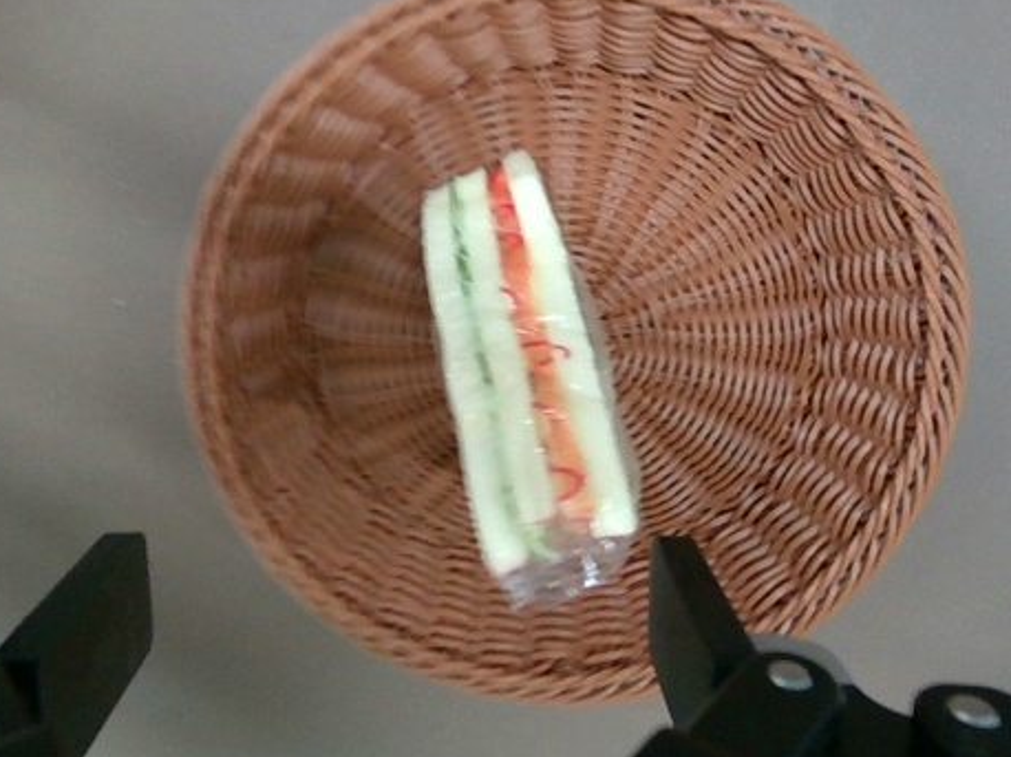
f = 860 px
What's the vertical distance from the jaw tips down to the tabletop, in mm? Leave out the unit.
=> 213
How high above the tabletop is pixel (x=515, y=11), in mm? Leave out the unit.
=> 45
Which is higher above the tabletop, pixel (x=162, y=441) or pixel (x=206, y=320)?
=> pixel (x=206, y=320)
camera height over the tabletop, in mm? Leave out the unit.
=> 362
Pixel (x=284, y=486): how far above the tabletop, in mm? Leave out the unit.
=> 37
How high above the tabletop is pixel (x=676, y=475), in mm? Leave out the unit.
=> 15
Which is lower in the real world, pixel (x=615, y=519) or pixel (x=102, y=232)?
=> pixel (x=102, y=232)
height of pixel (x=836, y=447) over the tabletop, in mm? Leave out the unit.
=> 32
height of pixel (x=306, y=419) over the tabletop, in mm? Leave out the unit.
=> 16
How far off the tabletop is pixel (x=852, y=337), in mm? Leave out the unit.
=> 26
